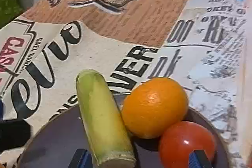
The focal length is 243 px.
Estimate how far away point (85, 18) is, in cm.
39.1
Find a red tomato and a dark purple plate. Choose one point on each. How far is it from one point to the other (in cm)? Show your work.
Red tomato: pixel (180, 147), depth ~ 18.0 cm
Dark purple plate: pixel (52, 147), depth ~ 23.2 cm
Difference in the image plane ~ 12.0 cm
Depth difference = 23.2 - 18.0 = 5.2 cm
Distance = sqrt(difference in the image plane**2 + depth difference**2) = sqrt(12.0**2 + 5.2**2) = 13.1 cm
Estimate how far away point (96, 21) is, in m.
0.398
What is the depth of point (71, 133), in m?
0.245
